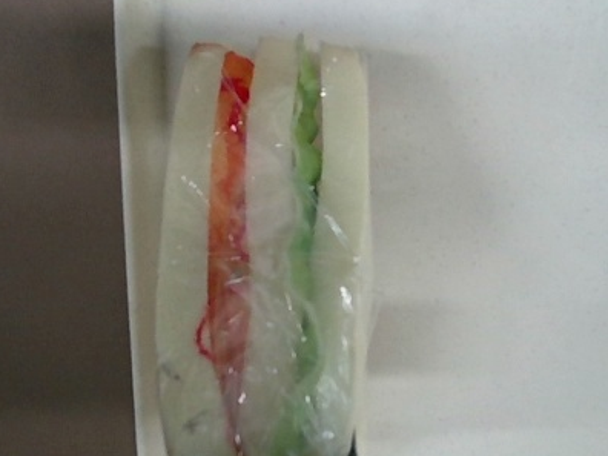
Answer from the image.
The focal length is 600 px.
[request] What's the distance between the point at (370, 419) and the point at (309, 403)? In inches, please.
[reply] Looks like 5.1 inches.
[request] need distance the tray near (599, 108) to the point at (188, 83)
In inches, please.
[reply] They're about 5.1 inches apart.
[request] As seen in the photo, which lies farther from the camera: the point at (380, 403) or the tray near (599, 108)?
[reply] I think the point at (380, 403).
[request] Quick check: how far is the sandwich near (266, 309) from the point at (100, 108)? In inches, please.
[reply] The distance is about 4.6 inches.
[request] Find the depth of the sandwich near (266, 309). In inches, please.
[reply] It's about 4.7 inches away.
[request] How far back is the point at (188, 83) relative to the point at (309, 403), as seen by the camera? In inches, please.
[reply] Roughly 1.2 inches farther from the camera.
